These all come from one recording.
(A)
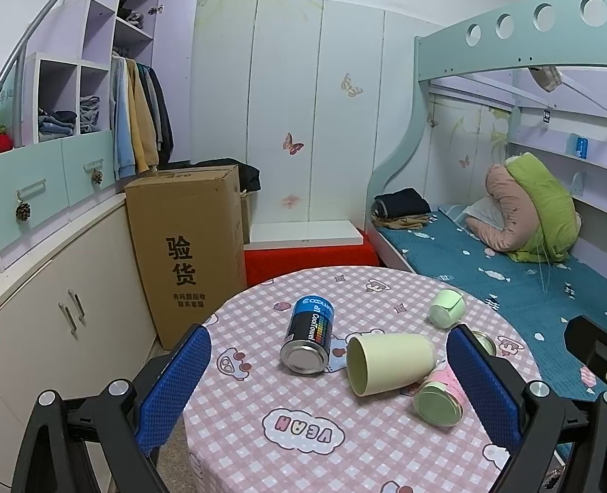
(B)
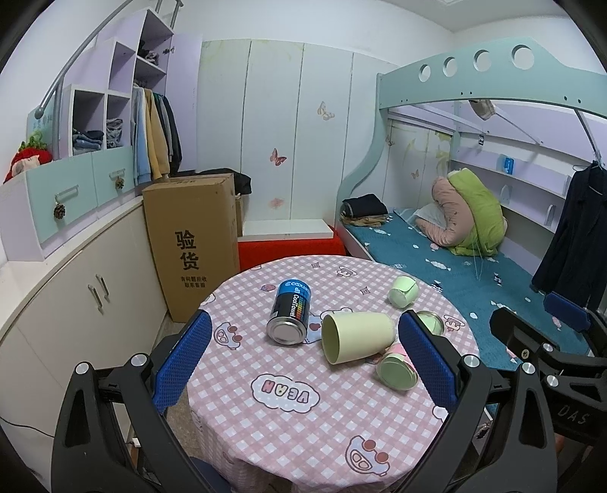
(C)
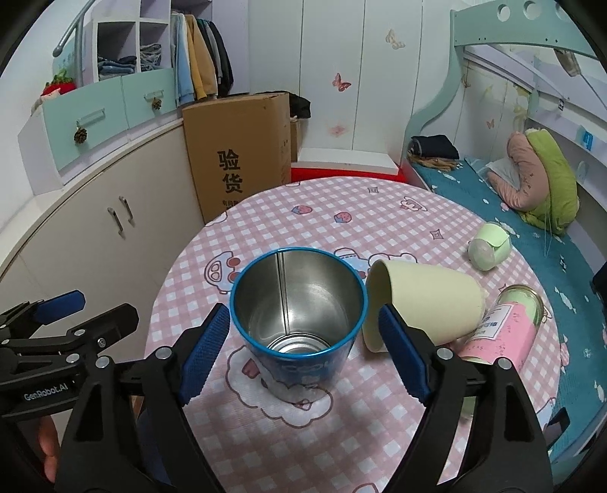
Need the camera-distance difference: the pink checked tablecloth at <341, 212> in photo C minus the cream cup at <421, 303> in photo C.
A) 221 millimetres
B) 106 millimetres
A)
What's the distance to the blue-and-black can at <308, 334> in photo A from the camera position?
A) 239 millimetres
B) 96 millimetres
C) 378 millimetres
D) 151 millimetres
C)
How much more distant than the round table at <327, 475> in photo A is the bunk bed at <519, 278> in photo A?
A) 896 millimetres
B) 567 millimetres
A)
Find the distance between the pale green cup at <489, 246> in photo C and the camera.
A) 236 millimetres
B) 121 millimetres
A)
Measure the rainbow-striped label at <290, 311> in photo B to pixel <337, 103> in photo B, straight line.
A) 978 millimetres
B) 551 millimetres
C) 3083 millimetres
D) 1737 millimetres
D)
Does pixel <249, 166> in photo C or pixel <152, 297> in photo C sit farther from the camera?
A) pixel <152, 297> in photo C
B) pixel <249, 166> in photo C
B)
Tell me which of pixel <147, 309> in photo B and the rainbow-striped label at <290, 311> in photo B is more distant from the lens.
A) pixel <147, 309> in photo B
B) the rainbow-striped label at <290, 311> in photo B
A)
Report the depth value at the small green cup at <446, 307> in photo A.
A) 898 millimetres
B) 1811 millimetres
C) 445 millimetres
C)
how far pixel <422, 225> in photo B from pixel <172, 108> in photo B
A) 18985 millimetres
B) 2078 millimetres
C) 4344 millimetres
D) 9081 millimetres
B)
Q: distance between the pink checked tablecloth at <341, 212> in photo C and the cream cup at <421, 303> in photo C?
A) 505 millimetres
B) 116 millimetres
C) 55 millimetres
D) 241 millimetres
D)
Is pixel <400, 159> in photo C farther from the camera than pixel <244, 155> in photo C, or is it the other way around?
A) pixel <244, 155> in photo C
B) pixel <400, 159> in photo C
B)
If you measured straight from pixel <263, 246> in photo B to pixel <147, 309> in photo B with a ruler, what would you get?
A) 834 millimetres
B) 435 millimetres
A)
